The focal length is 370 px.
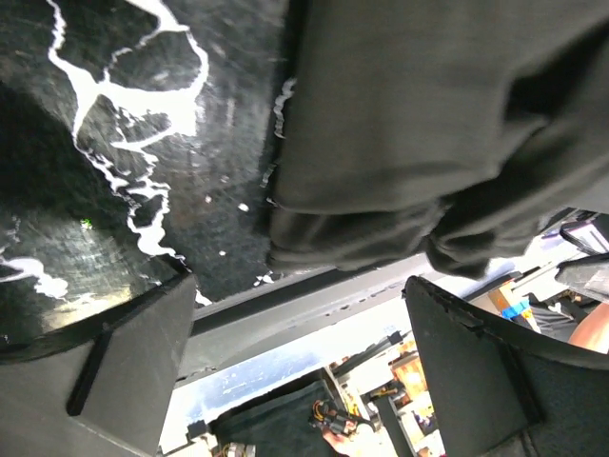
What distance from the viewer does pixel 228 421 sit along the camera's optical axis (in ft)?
3.031

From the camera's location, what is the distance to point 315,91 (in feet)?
0.285

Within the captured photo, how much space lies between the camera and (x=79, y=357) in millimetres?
70

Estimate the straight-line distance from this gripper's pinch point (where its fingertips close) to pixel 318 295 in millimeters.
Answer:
114

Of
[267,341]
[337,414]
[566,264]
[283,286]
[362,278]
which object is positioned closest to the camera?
[566,264]

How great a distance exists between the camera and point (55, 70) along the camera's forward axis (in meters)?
0.062

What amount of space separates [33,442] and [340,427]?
38.05 inches

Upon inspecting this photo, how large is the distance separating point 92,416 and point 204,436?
777 millimetres

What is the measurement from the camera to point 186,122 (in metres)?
0.084

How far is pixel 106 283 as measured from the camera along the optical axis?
127mm

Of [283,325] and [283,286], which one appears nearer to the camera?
[283,286]

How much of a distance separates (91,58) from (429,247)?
154 mm

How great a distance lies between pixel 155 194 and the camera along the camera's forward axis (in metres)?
0.100

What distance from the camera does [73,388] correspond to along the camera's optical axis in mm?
68

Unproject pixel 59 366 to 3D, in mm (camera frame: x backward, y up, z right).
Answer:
(-64, -23, -43)

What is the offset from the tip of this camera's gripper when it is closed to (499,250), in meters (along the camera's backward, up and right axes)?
(-0.045, 0.009, 0.104)

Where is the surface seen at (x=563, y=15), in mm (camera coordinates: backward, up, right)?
(-97, 57, 68)

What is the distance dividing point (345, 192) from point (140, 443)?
0.294 feet

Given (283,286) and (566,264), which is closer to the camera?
(566,264)

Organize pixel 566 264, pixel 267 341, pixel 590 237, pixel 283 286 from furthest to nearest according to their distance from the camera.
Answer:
pixel 590 237 → pixel 267 341 → pixel 283 286 → pixel 566 264

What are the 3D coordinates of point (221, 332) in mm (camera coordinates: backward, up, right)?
(-232, -63, -53)

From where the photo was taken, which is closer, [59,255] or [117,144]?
[117,144]

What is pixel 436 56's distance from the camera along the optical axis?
0.283ft

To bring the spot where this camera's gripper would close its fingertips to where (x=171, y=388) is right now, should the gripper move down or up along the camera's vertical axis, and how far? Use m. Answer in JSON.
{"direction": "down", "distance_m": 0.032}

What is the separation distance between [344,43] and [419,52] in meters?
0.019

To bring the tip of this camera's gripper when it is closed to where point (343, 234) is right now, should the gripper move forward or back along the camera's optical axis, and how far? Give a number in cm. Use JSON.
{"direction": "back", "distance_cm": 2.2}

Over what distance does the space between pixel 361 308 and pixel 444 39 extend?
301mm
